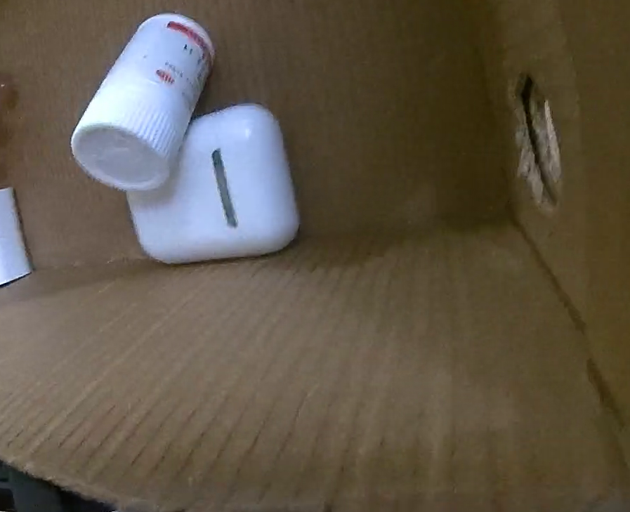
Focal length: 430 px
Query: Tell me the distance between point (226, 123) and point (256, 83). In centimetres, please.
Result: 2.0 centimetres
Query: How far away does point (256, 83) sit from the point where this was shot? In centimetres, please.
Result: 12.2 centimetres
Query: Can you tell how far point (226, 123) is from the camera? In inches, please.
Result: 4.4 inches
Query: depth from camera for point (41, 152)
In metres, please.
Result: 0.154 metres
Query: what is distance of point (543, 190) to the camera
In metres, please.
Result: 0.072 metres
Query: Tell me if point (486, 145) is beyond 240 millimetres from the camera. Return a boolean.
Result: false
